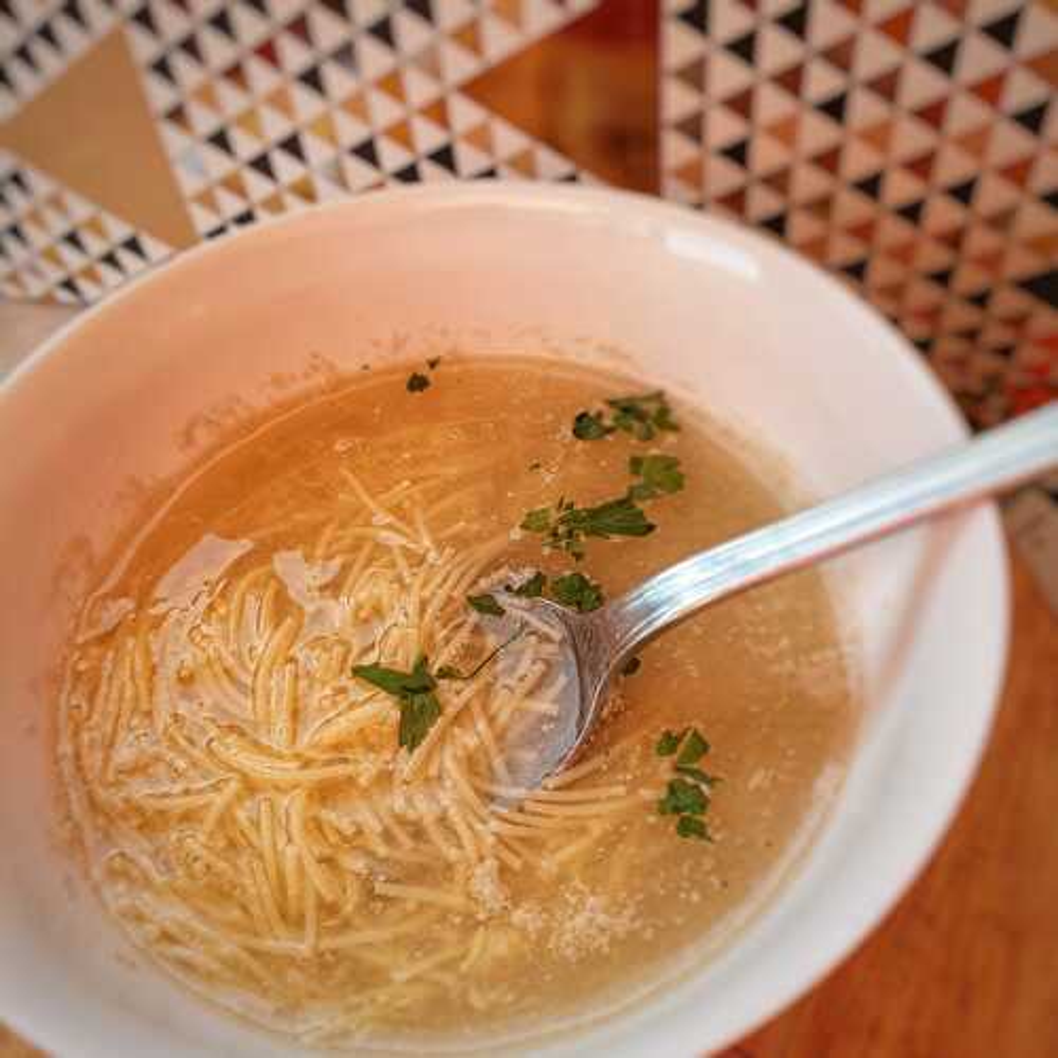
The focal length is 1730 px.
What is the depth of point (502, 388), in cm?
31.6
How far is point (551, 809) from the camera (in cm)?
26.7
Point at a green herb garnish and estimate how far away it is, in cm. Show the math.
Position in the image: (587, 523)
Edge pixels: (523, 527), (646, 517)
Size in pixels = √((646 − 523)² + (527 − 517)²) = 123 px
True size ≈ 2.1 cm
Distance = focal length × true size ÷ size in pixels = 1730 × 2.1 ÷ 123 = 29.5 cm
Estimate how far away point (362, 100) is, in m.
0.305
